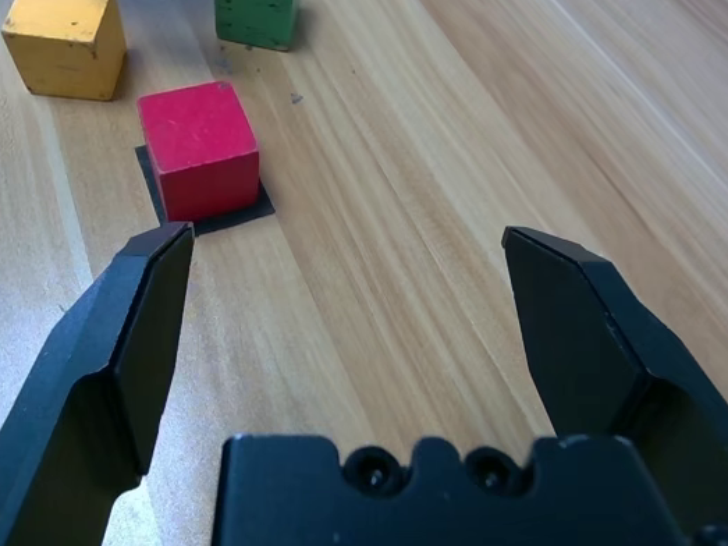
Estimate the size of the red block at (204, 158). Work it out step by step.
Actual span: about 5.4 cm
Opposite edges: (187, 88), (219, 214)
Apparent span = sqrt((219 - 187)^2 + (214 - 88)^2) = 130 px
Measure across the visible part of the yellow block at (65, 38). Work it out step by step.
Actual span: about 5.5 cm
Opposite edges: (2, 30), (124, 46)
Apparent span = sqrt((124 - 2)^2 + (46 - 30)^2) = 123 px
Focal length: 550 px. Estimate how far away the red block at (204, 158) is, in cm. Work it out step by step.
Distance = focal length * actual span / apparent span = 550 * 5.4 / 130 = 22.8 cm
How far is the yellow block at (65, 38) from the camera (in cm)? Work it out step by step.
Distance = focal length * actual span / apparent span = 550 * 5.5 / 123 = 24.6 cm
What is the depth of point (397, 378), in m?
0.213
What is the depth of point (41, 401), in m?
0.073
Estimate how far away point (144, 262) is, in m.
0.098
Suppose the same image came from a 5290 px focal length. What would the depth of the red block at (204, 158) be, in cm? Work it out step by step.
Distance = focal length * actual span / apparent span = 5290 * 5.4 / 130 = 219.7 cm
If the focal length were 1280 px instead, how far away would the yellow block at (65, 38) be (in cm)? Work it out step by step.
Distance = focal length * actual span / apparent span = 1280 * 5.5 / 123 = 57.2 cm
